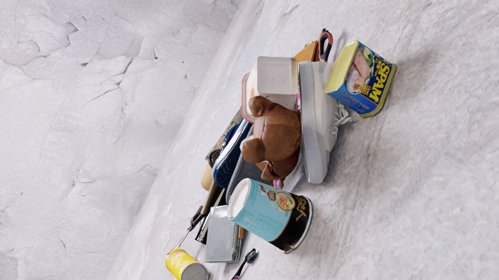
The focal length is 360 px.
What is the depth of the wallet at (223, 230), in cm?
82.9
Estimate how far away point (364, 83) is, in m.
0.566
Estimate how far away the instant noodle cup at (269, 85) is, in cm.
70.1
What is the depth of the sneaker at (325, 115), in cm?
65.7
